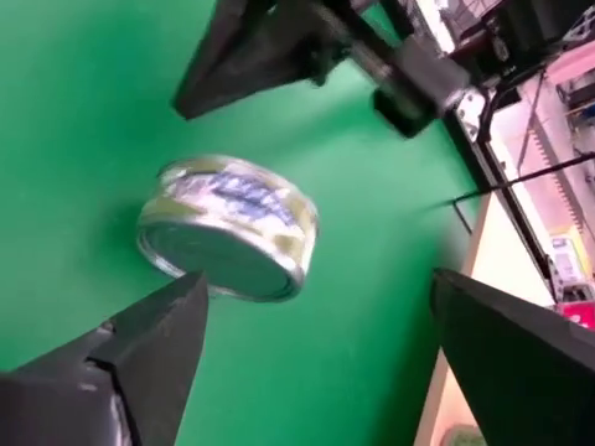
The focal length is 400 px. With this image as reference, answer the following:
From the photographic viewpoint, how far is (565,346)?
0.067 m

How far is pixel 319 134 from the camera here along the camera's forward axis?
34.7cm

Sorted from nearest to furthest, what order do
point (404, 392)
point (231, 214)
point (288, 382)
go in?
1. point (231, 214)
2. point (288, 382)
3. point (404, 392)

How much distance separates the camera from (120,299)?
196mm

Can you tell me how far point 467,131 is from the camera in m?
0.540

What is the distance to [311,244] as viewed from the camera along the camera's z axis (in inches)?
7.34

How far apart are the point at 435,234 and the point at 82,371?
0.434 metres

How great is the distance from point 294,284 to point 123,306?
0.088 meters

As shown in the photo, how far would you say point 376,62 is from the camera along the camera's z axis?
7.01 inches

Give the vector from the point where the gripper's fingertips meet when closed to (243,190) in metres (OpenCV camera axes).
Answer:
(-0.027, -0.032, 0.056)

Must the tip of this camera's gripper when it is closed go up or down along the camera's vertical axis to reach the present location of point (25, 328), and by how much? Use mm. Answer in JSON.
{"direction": "down", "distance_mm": 27}

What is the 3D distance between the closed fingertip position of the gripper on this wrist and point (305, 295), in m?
0.180

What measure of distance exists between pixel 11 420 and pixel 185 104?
6.68 inches

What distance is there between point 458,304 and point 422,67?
11.8 cm

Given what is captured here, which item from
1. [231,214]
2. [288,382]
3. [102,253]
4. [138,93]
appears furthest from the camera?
[288,382]

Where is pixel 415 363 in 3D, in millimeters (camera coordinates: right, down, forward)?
(104, 124, 361)

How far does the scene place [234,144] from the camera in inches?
10.84

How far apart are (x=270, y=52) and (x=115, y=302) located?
0.461 feet

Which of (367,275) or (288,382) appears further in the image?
(367,275)

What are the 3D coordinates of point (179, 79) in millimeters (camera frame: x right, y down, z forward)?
(-76, -92, 255)

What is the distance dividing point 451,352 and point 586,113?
17.112ft

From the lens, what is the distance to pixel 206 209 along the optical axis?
0.159 metres

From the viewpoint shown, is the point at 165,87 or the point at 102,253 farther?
the point at 165,87

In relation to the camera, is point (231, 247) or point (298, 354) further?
point (298, 354)

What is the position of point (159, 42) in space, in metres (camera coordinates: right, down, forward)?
(-0.088, -0.115, 0.252)

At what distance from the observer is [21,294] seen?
166mm

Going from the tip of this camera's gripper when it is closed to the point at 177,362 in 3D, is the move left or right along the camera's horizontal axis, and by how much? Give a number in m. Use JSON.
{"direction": "left", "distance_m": 0.030}
